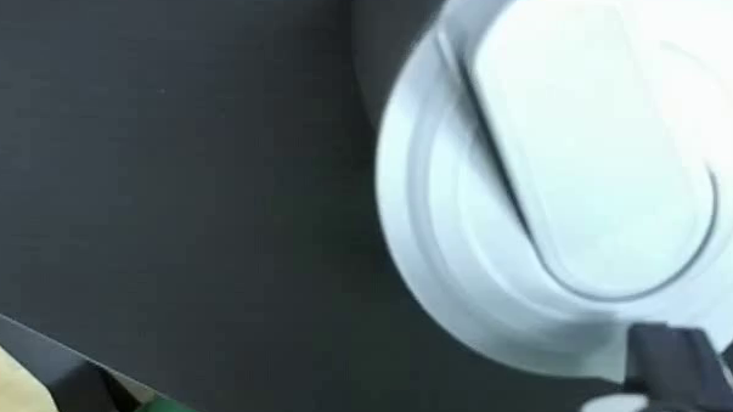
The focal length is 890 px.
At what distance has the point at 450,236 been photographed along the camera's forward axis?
16.4 centimetres

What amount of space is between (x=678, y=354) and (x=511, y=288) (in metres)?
0.035

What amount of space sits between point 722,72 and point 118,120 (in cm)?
29.7

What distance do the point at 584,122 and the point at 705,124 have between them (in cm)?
2.4

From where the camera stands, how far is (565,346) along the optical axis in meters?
0.172

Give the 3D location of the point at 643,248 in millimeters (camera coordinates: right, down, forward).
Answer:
(52, 8, 162)

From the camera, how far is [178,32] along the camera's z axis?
1.276 feet

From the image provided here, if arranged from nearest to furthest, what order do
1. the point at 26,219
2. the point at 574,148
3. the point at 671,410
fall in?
the point at 671,410 → the point at 574,148 → the point at 26,219

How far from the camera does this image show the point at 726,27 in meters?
0.152

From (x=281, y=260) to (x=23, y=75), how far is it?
0.418 feet

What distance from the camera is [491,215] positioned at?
0.163 meters

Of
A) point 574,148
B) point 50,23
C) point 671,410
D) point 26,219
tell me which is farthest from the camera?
point 26,219

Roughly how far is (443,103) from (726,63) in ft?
0.167

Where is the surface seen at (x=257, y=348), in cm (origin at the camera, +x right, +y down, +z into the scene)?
(-5.1, 6.9, 43.8)

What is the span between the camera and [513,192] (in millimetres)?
159

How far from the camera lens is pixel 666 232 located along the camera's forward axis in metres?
0.161

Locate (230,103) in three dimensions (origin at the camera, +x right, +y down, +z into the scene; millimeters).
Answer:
(-56, -43, 399)

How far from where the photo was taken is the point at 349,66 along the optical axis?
0.394m

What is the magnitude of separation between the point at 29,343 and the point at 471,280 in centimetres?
116.5

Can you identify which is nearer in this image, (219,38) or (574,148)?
(574,148)

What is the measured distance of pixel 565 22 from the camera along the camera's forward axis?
0.145 m

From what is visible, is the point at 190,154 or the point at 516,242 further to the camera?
the point at 190,154

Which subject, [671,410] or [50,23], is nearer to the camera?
[671,410]
